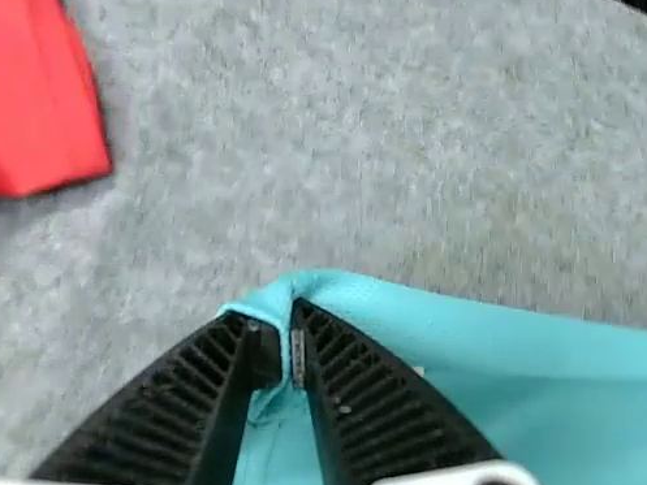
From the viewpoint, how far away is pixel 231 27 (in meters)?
0.31

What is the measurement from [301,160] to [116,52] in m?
0.11

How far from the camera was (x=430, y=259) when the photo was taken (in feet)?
0.94

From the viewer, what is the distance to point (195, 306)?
0.26 m

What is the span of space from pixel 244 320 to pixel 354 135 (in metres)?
0.19

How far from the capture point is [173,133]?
0.29 meters

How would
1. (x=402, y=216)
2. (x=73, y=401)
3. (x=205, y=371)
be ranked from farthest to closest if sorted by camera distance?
(x=402, y=216), (x=73, y=401), (x=205, y=371)

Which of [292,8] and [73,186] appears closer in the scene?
[73,186]

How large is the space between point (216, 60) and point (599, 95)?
0.21 m

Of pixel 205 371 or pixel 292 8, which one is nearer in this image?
pixel 205 371

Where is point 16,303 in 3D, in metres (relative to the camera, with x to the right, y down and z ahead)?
(-0.131, 0.026, 0.250)

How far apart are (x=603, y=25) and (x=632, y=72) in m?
0.03

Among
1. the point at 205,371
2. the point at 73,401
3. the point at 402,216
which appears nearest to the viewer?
the point at 205,371

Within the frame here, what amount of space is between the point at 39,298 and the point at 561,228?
24.9 cm

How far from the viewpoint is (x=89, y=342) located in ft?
0.82

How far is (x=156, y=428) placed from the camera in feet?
0.30

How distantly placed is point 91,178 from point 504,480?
244mm

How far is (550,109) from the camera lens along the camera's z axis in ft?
1.05

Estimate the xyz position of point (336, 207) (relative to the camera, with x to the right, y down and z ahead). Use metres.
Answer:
(0.006, -0.017, 0.290)

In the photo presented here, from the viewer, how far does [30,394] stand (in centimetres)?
23.9

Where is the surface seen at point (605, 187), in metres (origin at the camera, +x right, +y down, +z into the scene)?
(0.147, -0.029, 0.314)

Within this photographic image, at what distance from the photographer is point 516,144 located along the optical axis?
313 millimetres

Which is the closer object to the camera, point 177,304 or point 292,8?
point 177,304
